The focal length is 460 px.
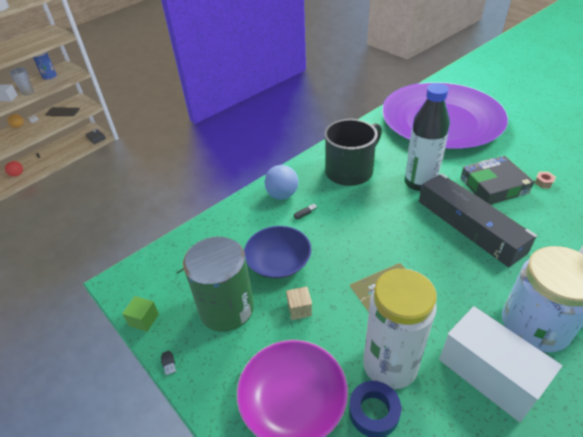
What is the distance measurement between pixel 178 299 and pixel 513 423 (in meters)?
0.43

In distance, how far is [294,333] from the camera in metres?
0.59

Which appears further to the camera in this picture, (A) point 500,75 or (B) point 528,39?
(B) point 528,39

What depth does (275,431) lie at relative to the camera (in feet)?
1.64

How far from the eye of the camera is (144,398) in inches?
55.44

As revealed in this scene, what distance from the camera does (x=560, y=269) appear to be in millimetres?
510

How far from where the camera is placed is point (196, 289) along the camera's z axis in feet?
1.77

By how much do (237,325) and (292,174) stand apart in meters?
0.27

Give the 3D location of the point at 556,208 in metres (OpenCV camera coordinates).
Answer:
(0.419, -0.017, 0.730)

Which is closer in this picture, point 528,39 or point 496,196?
point 496,196

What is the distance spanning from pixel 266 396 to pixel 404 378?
0.16 m

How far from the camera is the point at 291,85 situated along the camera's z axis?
2.73 metres

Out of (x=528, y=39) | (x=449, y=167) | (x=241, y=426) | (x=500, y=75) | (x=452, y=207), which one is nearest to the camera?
(x=241, y=426)

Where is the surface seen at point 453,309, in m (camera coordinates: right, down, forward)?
(0.213, 0.119, 0.607)

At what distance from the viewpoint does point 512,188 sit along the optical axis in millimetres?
731

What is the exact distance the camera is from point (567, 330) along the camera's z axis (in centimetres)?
51.8

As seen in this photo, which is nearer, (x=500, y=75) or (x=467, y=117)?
(x=467, y=117)

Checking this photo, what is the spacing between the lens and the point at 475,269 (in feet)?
2.14

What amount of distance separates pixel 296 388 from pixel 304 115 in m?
2.10

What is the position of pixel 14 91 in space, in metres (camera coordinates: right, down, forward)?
(-1.220, -0.559, 2.026)

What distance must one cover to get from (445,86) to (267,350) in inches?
17.66

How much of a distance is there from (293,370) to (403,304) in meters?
0.18

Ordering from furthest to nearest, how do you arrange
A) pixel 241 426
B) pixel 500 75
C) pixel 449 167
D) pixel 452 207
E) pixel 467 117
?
1. pixel 500 75
2. pixel 467 117
3. pixel 449 167
4. pixel 452 207
5. pixel 241 426
